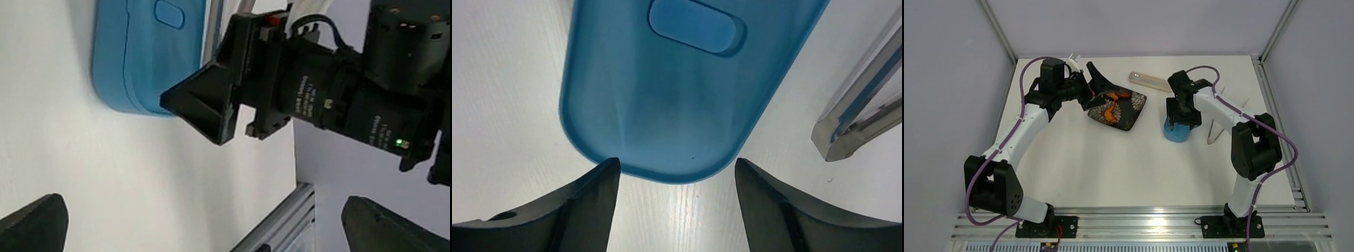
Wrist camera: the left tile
the lunch box @ column 151, row 3 side-to-side offset (centimeters; use signs: + is right):
-5.4
